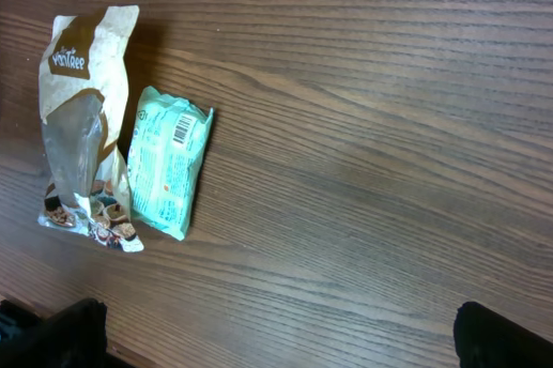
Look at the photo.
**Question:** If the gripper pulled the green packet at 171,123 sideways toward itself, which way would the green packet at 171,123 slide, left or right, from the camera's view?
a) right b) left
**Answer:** a

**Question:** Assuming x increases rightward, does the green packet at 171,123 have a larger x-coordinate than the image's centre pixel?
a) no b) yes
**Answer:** a

